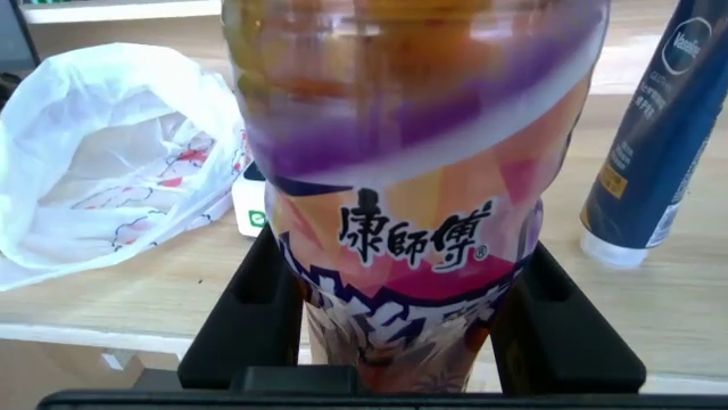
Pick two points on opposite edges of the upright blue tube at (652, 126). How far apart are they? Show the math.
Actual span ≈ 5.5 cm
Opposite edges: (625, 114), (704, 149)
Span in pixels = sqrt((704 - 625)^2 + (149 - 114)^2) = 86 px
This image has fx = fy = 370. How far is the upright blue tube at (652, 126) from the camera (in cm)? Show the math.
Depth = focal length * actual span / span in pixels = 370 * 5.5 / 86 = 23.7 cm
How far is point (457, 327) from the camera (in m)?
0.083
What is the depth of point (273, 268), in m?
0.093
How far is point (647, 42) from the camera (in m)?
0.525
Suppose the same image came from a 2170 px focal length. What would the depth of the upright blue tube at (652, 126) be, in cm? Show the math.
Depth = focal length * actual span / span in pixels = 2170 * 5.5 / 86 = 138.8 cm
